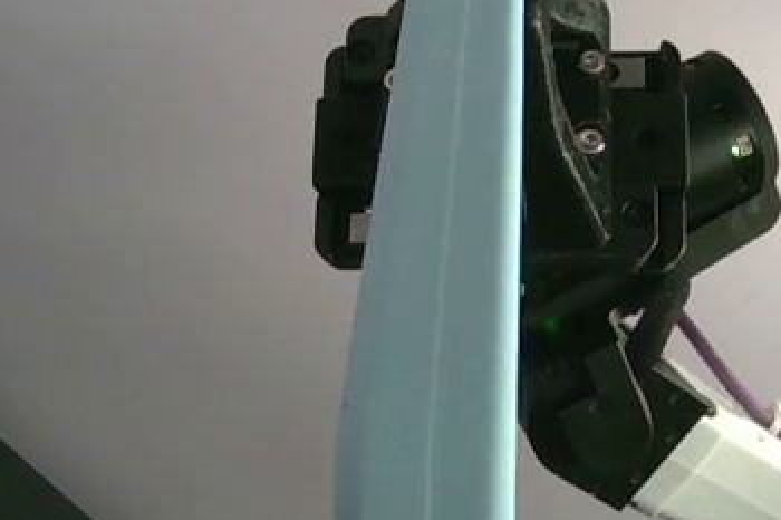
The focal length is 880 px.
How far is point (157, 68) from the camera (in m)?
0.723
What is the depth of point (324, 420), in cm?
76.9
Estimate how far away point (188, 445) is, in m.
0.778
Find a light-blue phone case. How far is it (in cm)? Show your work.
Location: (434, 302)
Edges: (364, 258), (518, 261)
Size in pixels = √((518 − 364)² + (261 − 258)²) = 154 px
Actual size ≈ 1.3 cm
Depth = focal length × actual size / size in pixels = 880 × 1.3 / 154 = 7.4 cm
